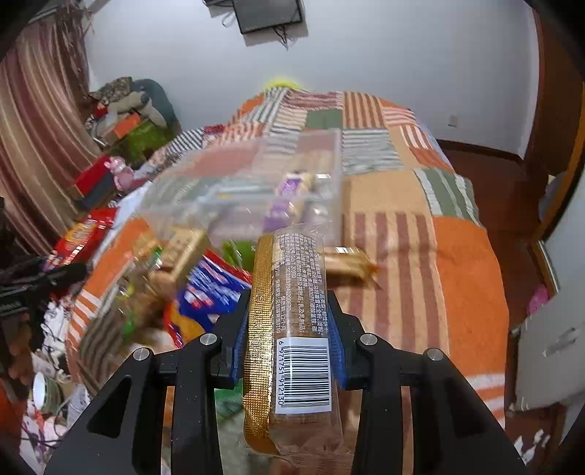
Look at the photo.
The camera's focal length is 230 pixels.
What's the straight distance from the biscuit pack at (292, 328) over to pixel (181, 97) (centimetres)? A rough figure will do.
Just about 192 centimetres.
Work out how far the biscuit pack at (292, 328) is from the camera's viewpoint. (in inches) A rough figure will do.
Its depth is about 3 inches.
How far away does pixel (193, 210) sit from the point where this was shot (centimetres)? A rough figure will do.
The depth is 22 centimetres.
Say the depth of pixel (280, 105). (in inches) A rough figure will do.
That's 24 inches.
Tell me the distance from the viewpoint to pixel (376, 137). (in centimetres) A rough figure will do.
That's 49 centimetres.
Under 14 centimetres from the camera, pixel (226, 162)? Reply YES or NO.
NO
